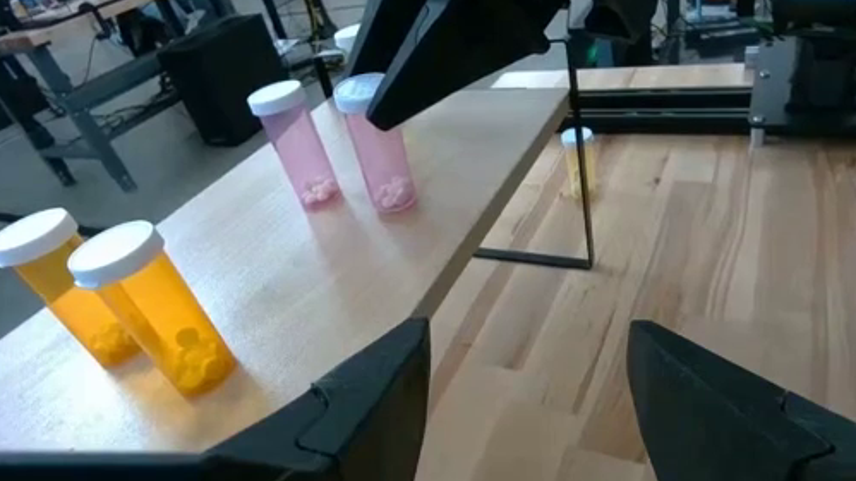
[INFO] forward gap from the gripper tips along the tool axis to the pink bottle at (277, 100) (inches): 6.8
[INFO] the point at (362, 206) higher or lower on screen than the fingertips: higher
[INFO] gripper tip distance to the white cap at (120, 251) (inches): 5.4
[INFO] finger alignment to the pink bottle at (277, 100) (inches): 4.4 to the left, then 1.3 up
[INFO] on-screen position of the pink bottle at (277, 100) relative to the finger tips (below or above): above
